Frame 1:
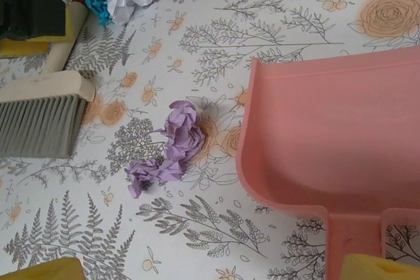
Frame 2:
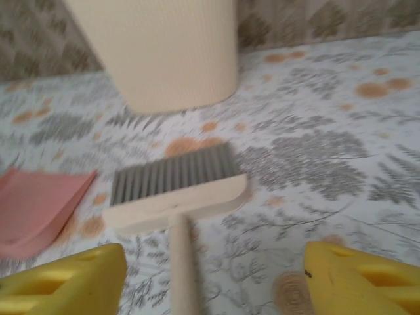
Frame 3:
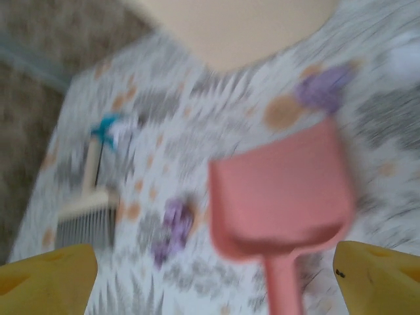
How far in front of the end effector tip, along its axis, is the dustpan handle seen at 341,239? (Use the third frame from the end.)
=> Roughly 52 millimetres.
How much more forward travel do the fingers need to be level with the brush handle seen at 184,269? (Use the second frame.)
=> Roughly 98 millimetres.
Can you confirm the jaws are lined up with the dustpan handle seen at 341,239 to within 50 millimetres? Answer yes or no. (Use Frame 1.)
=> No.
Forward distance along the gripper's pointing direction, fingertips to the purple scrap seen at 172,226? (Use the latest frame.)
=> Roughly 164 millimetres.
